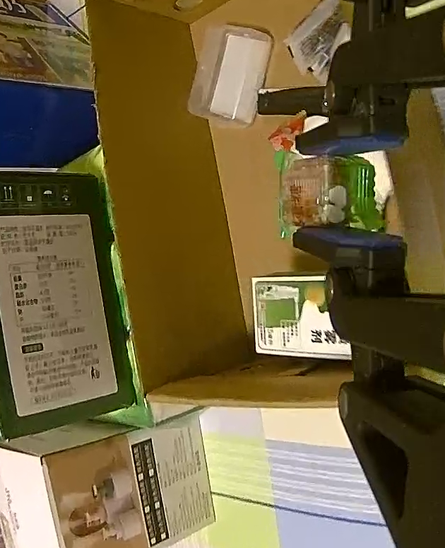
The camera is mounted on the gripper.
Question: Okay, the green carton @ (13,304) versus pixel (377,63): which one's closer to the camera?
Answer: Pixel (377,63).

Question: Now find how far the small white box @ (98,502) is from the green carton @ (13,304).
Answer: Around 19.3 centimetres.

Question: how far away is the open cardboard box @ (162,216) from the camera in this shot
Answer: Around 41.6 centimetres.

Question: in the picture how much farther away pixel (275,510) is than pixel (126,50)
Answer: Around 6.6 centimetres.

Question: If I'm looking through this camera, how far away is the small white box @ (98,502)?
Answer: Around 42.5 centimetres.

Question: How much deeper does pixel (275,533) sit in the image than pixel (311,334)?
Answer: Around 12.4 centimetres.

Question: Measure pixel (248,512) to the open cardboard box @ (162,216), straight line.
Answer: Around 31.0 centimetres.

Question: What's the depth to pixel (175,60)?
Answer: Around 45.4 centimetres.

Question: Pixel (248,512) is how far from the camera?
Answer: Around 49.6 centimetres.

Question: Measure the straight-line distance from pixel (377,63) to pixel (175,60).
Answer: Around 41.1 centimetres.

